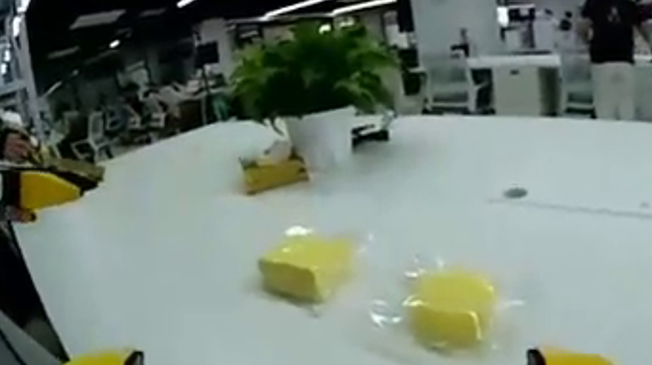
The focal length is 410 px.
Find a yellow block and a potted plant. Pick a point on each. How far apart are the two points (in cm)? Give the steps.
Yellow block: pixel (304, 270), depth ≈ 41.6 cm
Potted plant: pixel (314, 79), depth ≈ 78.0 cm
Offset across the image ≈ 29.3 cm
Depth offset = 78.0 - 41.6 = 36.4 cm
Distance = √(offset across the image² + depth offset²) = √(29.3² + 36.4²) = 46.7 cm
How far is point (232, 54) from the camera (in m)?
5.497
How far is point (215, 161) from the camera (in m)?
1.178
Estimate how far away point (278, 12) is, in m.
5.689
